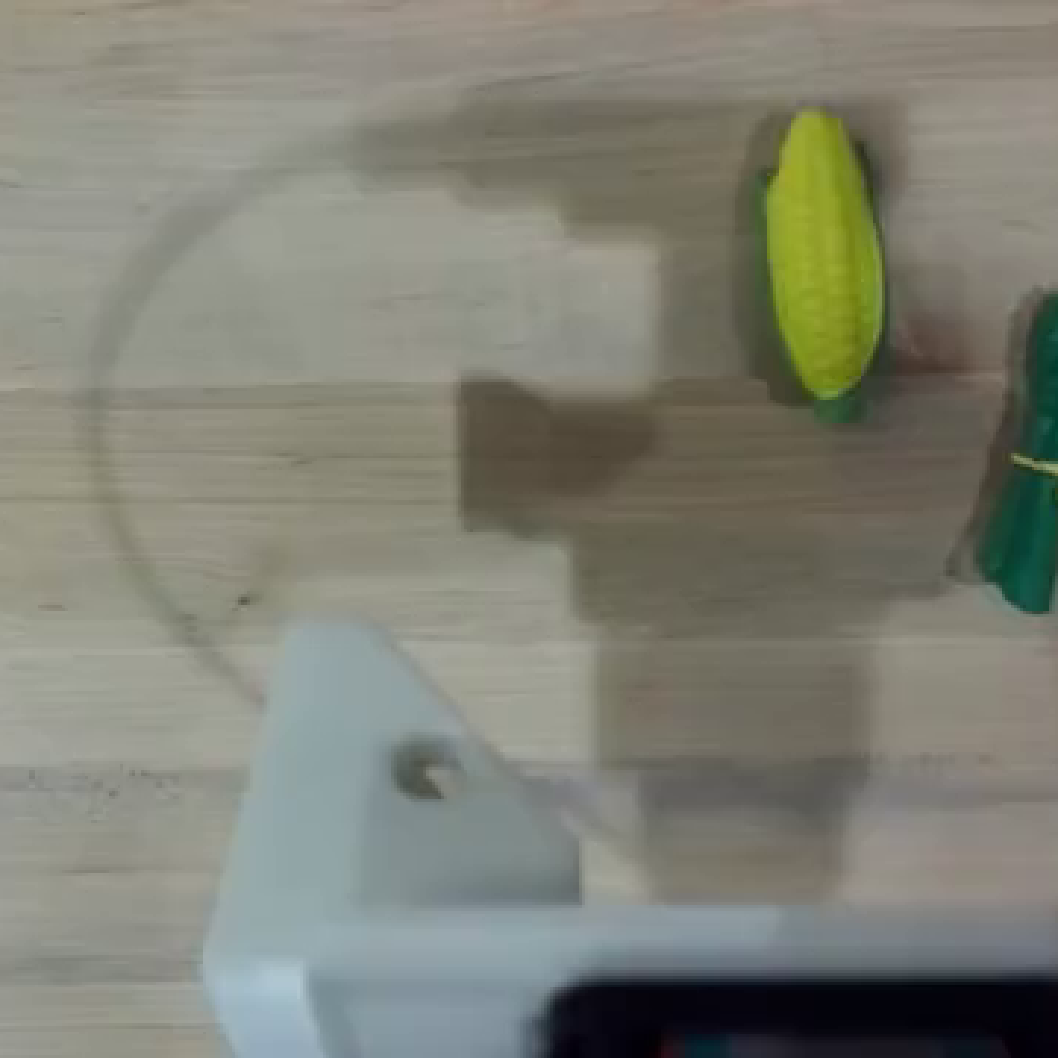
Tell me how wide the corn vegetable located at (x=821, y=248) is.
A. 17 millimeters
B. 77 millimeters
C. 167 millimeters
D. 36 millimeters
D.
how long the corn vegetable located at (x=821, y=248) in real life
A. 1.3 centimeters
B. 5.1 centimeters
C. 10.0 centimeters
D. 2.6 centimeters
C.
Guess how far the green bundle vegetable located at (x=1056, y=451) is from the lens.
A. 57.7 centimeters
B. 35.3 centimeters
B.
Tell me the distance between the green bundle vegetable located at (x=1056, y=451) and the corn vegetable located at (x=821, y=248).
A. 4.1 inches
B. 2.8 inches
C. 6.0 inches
A.
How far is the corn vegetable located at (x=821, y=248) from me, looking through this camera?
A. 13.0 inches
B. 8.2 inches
A.
